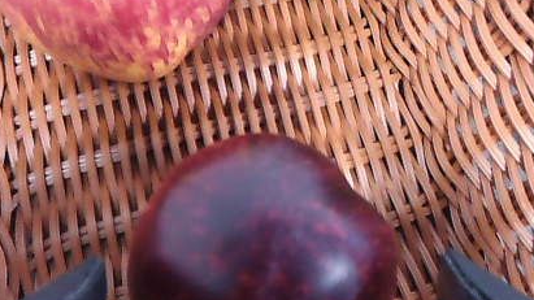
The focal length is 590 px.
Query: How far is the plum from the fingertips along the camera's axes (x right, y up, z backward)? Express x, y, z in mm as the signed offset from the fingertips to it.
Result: -3, 1, 8
